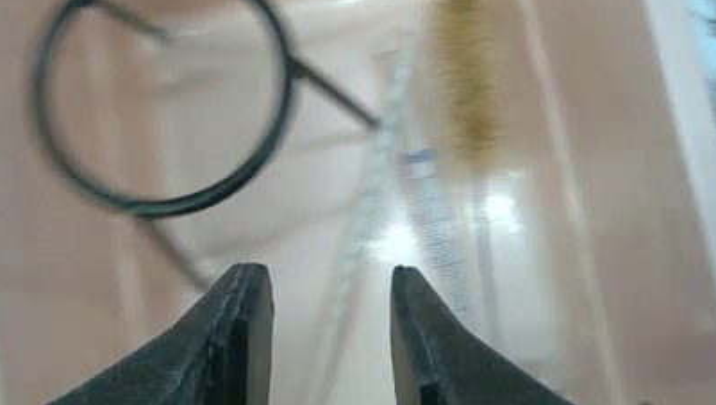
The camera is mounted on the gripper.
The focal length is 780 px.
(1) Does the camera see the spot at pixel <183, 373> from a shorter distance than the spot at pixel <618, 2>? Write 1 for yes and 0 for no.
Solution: 1
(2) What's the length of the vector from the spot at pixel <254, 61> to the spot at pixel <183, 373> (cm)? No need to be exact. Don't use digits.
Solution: twenty-eight centimetres
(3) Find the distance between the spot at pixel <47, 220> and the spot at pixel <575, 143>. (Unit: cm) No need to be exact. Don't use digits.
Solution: nineteen centimetres
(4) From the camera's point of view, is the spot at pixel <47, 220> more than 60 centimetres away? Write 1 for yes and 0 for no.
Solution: 0
